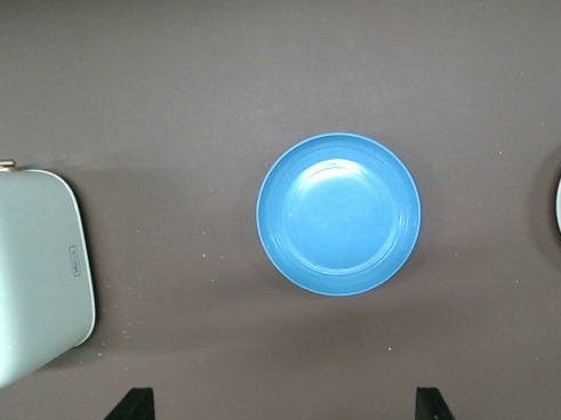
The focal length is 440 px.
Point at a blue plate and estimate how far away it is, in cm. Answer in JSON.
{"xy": [337, 201], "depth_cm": 55.1}
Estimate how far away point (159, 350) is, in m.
0.588
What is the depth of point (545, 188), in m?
0.549
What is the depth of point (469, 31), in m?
0.532
